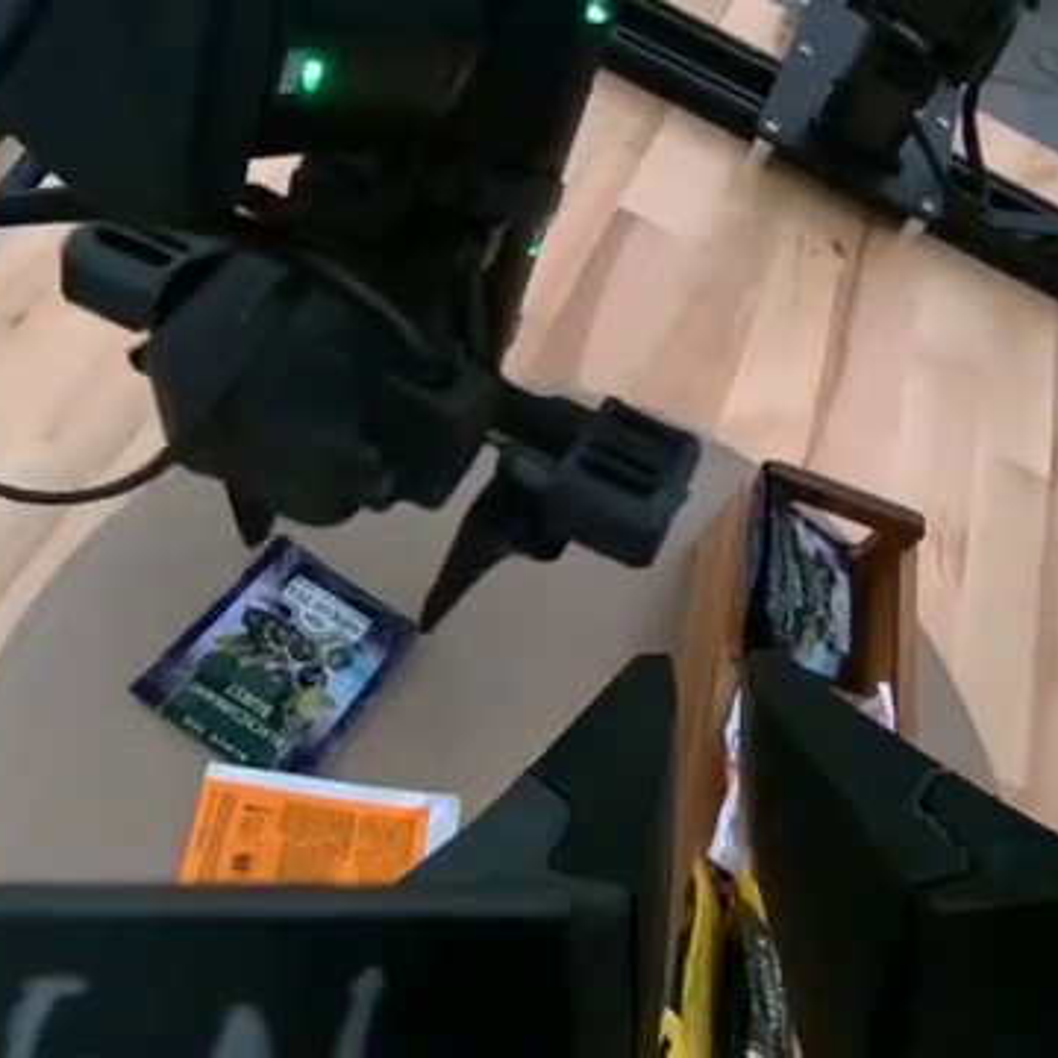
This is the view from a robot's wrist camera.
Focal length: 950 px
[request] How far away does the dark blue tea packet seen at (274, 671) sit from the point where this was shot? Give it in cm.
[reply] 32.3 centimeters.
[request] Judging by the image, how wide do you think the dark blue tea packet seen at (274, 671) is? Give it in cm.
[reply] 6.4 centimeters.
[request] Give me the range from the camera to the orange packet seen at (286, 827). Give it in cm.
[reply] 29.8 centimeters.
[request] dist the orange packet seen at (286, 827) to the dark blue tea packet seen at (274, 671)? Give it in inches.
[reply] 2.1 inches.
